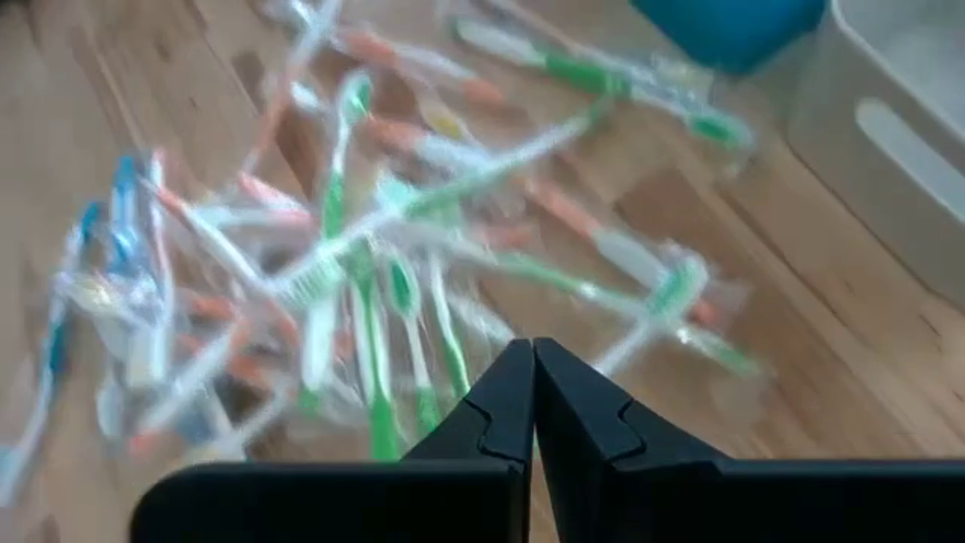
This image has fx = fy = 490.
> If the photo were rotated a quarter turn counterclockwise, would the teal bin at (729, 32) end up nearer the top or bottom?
top
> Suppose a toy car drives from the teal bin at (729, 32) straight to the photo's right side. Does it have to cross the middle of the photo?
no
